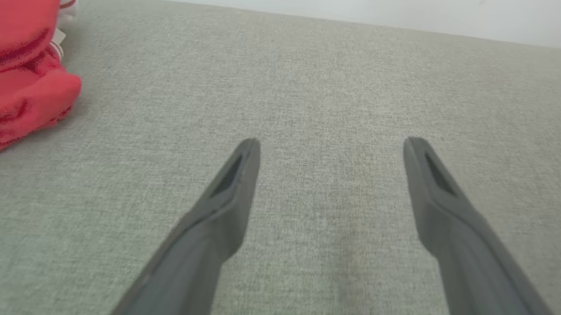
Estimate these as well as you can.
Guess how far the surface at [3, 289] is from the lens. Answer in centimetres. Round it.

15 centimetres

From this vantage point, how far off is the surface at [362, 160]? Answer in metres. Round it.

0.19 metres

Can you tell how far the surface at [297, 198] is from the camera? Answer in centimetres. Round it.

18 centimetres

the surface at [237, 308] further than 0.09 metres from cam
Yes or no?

yes

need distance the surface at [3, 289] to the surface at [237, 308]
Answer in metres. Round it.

0.09 metres

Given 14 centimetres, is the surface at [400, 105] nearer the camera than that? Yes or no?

no

